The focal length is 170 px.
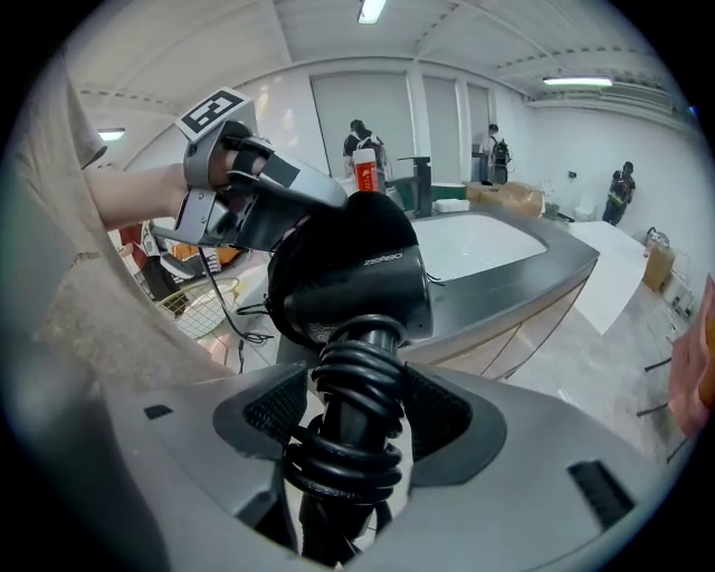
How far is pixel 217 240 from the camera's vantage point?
5.29 inches

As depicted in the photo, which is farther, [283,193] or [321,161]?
[321,161]

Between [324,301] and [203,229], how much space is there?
12.2 centimetres

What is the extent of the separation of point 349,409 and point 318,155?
308.3cm

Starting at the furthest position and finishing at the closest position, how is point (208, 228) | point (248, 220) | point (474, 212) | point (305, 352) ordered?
point (474, 212), point (305, 352), point (248, 220), point (208, 228)

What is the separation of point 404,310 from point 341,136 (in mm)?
3195

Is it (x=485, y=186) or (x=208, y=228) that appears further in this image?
(x=485, y=186)

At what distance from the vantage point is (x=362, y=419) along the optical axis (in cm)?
7.9

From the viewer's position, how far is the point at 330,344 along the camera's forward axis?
0.104m

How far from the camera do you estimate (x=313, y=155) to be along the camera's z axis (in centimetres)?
225.9

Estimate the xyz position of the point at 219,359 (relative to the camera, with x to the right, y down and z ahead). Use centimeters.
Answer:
(-108.4, 60.6, 104.8)

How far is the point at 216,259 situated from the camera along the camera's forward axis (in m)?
2.167

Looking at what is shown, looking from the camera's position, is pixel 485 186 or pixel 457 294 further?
pixel 485 186

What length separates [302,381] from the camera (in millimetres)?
96

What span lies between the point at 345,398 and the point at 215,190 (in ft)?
0.615

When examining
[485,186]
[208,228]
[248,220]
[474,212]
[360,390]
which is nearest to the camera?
[360,390]

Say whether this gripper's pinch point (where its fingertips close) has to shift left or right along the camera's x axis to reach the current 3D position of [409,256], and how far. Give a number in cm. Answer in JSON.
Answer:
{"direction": "right", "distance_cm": 4.4}

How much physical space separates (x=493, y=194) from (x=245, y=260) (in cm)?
401.3

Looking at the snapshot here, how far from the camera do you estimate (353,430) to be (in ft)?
0.247

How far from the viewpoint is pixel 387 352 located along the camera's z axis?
0.100 meters

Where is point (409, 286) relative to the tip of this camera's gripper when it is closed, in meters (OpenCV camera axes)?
(0.043, -0.050, 0.007)

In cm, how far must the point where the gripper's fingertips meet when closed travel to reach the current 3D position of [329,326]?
3.3

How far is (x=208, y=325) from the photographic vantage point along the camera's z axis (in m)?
0.690

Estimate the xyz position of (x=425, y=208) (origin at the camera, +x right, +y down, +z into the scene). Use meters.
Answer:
(0.221, -0.241, 0.502)

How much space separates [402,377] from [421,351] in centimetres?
9.7

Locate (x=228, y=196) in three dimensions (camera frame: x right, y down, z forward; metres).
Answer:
(-0.127, -0.086, 0.132)

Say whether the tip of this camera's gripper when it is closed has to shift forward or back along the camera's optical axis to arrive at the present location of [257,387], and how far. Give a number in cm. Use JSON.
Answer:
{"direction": "back", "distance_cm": 3.9}
